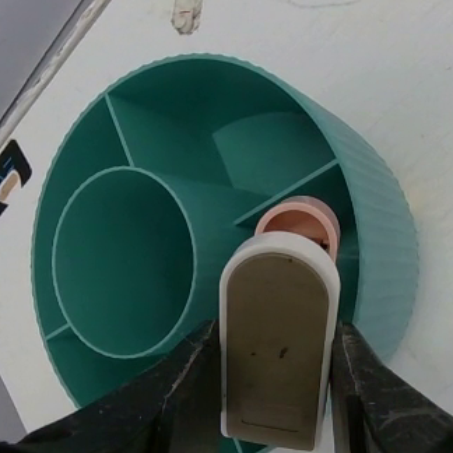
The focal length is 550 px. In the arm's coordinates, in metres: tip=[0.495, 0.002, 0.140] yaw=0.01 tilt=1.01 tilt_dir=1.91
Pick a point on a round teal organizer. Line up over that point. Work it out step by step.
Round teal organizer: pixel (227, 155)
Going straight down, the gripper lands at: (278, 335)
Offset right in the picture ≈ -0.081 m
Offset up in the picture ≈ 0.081 m
Picture right, in the arm's axes = (cos(yaw), sin(yaw)) = (cos(0.01), sin(0.01)) = (1.000, 0.010)
Picture up, in the arm's axes = (-sin(yaw), cos(yaw)) = (-0.010, 1.000)
Move = offset right × picture right + offset up × picture up = -0.081 × (1.000, 0.010) + 0.081 × (-0.010, 1.000) = (-0.082, 0.080) m
Target = tip + move = (0.495, 0.002) + (-0.082, 0.080) = (0.413, 0.082) m
Length of the move = √((-0.082)² + 0.080²) = 0.115 m
Lined up already (within 0.02 m)? 0.115 ≥ 0.02, so no
